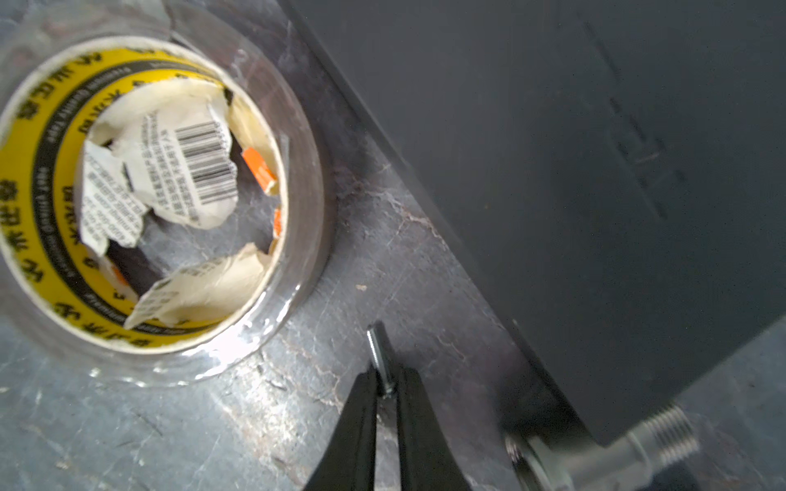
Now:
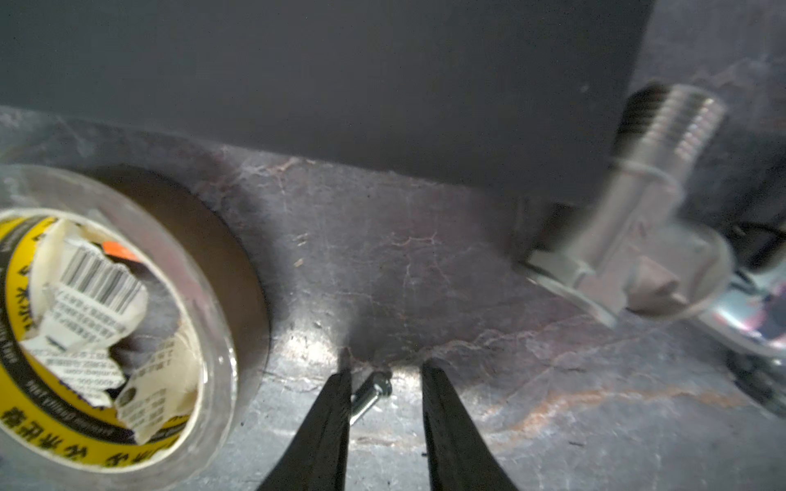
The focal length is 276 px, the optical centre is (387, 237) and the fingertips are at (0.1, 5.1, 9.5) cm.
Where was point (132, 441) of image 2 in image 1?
[90, 303]
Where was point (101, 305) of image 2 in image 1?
[191, 182]
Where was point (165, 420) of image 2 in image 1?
[151, 317]
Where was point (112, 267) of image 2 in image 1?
[225, 161]
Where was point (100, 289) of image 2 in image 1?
[201, 168]
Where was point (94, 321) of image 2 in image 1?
[176, 189]
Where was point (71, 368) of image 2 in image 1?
[103, 197]
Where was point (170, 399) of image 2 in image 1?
[170, 303]
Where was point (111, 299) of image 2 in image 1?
[203, 184]
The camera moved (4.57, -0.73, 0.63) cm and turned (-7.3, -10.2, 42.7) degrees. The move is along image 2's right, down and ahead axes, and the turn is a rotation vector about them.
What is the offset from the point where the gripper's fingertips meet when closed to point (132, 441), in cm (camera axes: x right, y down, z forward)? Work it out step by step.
Match in image 1: (90, 303)
Lens distortion: small
Without the rotation = (90, 303) rotated by (7.3, 10.2, -42.7) degrees = (274, 398)
Shift in x = 274 - 132 = 142 px
Pixels from centre = 274 - 387 = -113 px
Depth = (focal length · move right - pixels from centre · move ahead) / shift = (276 · 4.57 - (-113) · 0.63) / 142 = (1261.32 - (-71.19)) / 142 = 1332.51 / 142 = 9.4 cm
Right of the camera ≈ -8.7 cm
Down from the camera ≈ 6.5 cm
From the fingertips = (right, down, depth) - fingertips = (-8.7, 6.5, 9.4) - (0.1, 5.1, 9.5) = (-8.8, 1.4, -0.1) cm
Between the fingers? no
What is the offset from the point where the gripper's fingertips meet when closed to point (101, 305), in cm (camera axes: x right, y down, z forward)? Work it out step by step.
Match in image 1: (191, 182)
Lens distortion: small
Without the rotation = (191, 182) rotated by (7.3, 10.2, -42.7) degrees = (255, 273)
Shift in x = 255 - 101 = 154 px
Pixels from centre = 255 - 387 = -132 px
Depth = (focal length · move right - pixels from centre · move ahead) / shift = (276 · 4.57 - (-132) · 0.63) / 154 = (1261.32 - (-83.16)) / 154 = 1344.48 / 154 = 8.7 cm
Right of the camera ≈ -9.1 cm
Down from the camera ≈ 2.0 cm
From the fingertips = (right, down, depth) - fingertips = (-9.1, 2.0, 8.7) - (0.1, 5.1, 9.5) = (-9.2, -3.1, -0.8) cm
Between the fingers? no
